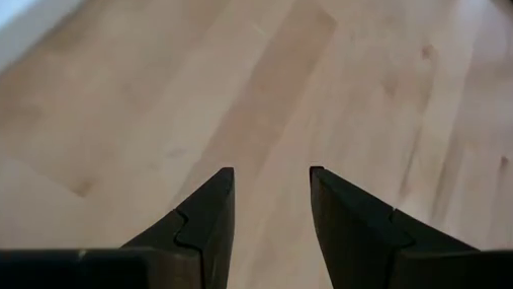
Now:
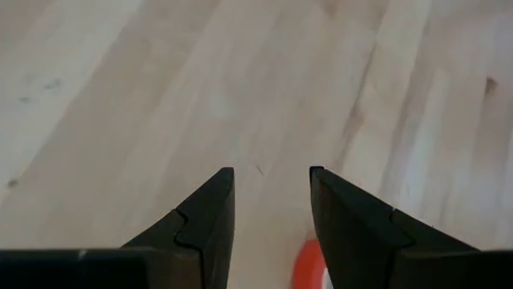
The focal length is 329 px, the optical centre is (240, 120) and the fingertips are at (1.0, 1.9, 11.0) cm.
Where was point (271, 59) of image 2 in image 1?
[345, 134]
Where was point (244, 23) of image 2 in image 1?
[325, 101]
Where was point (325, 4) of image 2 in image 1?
[386, 86]
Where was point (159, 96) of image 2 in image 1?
[261, 165]
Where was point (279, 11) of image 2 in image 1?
[352, 91]
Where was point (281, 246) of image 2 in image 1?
out of view
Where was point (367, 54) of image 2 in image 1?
[415, 132]
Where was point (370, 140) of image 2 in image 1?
[416, 208]
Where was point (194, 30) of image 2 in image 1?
[288, 104]
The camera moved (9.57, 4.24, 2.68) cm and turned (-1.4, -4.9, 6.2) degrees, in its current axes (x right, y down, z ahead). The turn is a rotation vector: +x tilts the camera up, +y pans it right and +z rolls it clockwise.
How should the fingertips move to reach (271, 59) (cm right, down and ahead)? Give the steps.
In image 1: (345, 134)
Lens distortion: small
Corrected for the turn = (345, 134) rotated by (1.4, 4.9, -6.2) degrees = (377, 113)
Shift in x = 377 - 271 = 106 px
Pixels from centre = 377 - 240 = 137 px
Depth = (focal length * move right - pixels from centre * move ahead) / shift = (329 * 9.57 - 137 * 2.68) / 106 = (3148.53 - 367.16) / 106 = 2781.37 / 106 = 26.2 cm
Right of the camera = (x - centre x) * depth / focal length = (271 - 240) * 26.2 / 329 = 2.5 cm
Down from the camera = (y - centre y) * depth / focal length = (59 - 120) * 26.2 / 329 = -4.9 cm
Offset = (right, down, depth) - fingertips = (2.5, -4.9, 26.2) - (1.0, 1.9, 11.0) = (1.5, -6.8, 15.2) cm
Would the fingertips close on that exact spot? no
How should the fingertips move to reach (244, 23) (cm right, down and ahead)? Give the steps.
In image 1: (325, 101)
Lens distortion: small
Corrected for the turn = (325, 101) rotated by (1.4, 4.9, -6.2) degrees = (353, 81)
Shift in x = 353 - 244 = 109 px
Pixels from centre = 353 - 240 = 113 px
Depth = (focal length * move right - pixels from centre * move ahead) / shift = (329 * 9.57 - 113 * 2.68) / 109 = (3148.53 - 302.84) / 109 = 2845.69 / 109 = 26.1 cm
Right of the camera = (x - centre x) * depth / focal length = (244 - 240) * 26.1 / 329 = 0.3 cm
Down from the camera = (y - centre y) * depth / focal length = (23 - 120) * 26.1 / 329 = -7.7 cm
Offset = (right, down, depth) - fingertips = (0.3, -7.7, 26.1) - (1.0, 1.9, 11.0) = (-0.7, -9.6, 15.1) cm
Would the fingertips close on that exact spot? no
